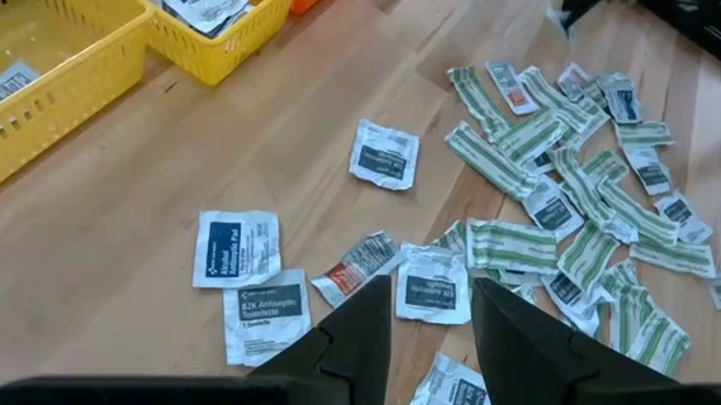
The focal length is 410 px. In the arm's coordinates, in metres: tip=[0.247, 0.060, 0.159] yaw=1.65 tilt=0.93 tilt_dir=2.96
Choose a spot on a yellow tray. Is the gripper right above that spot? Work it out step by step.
Yellow tray: at (77, 38)
Spot straight below the gripper: (326, 398)
Error right in the image ~ -0.193 m
Error up in the image ~ 0.216 m
Image right, in the arm's axes = (cos(yaw), sin(yaw)) = (cos(1.65), sin(1.65)) = (-0.079, 0.997)
Image up, in the arm's axes = (-sin(yaw), cos(yaw)) = (-0.997, -0.079)
Move = error right * image right + error up * image up = -0.193 * (-0.079, 0.997) + 0.216 * (-0.997, -0.079) = (-0.200, -0.209) m
New position = tip + move = (0.247, 0.060) + (-0.200, -0.209) = (0.047, -0.149) m
Distance to move = sqrt((-0.200)**2 + (-0.209)**2) = 0.289 m
Lined up (within 0.02 m)? 0.289 >= 0.02, so no
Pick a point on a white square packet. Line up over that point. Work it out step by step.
White square packet: at (237, 257)
Spot straight below the gripper: (326, 398)
Error right in the image ~ -0.063 m
Error up in the image ~ 0.079 m
Image right, in the arm's axes = (cos(yaw), sin(yaw)) = (cos(1.65), sin(1.65)) = (-0.079, 0.997)
Image up, in the arm's axes = (-sin(yaw), cos(yaw)) = (-0.997, -0.079)
Move = error right * image right + error up * image up = -0.063 * (-0.079, 0.997) + 0.079 * (-0.997, -0.079) = (-0.074, -0.069) m
New position = tip + move = (0.247, 0.060) + (-0.074, -0.069) = (0.173, -0.009) m
Distance to move = sqrt((-0.074)**2 + (-0.069)**2) = 0.101 m
Already lined up (within 0.02 m)? 0.101 >= 0.02, so no
